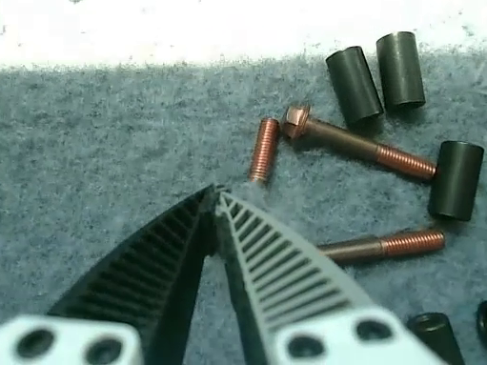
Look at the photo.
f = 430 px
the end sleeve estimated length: 3 cm
